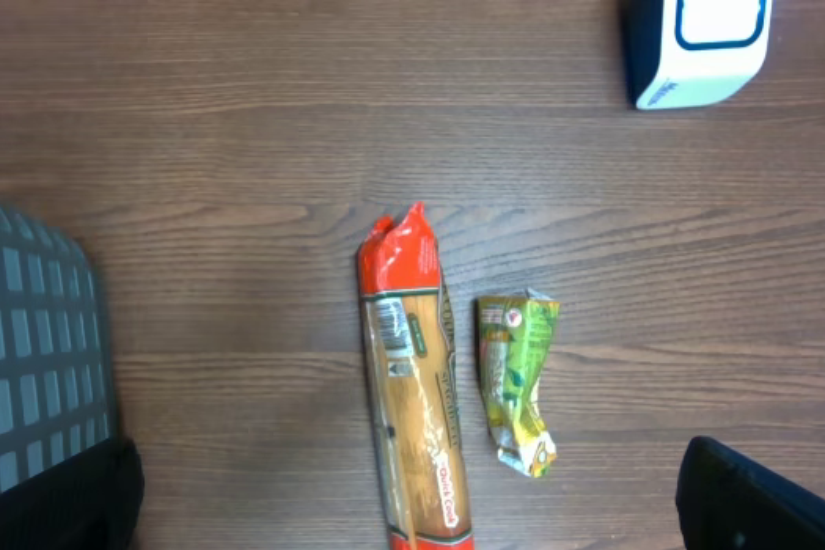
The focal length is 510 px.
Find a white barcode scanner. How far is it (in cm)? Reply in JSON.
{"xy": [698, 40], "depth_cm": 39.5}
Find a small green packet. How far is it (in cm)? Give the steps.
Location: (519, 316)
Edges: (518, 294), (518, 470)
Apparent span = 470 - 294 = 176 px
True span: about 13.2 cm
Depth = focal length * true span / apparent span = 510 * 13.2 / 176 = 38.2 cm
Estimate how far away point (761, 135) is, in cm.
46.5
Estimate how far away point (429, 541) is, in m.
0.380
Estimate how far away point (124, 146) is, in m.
0.424
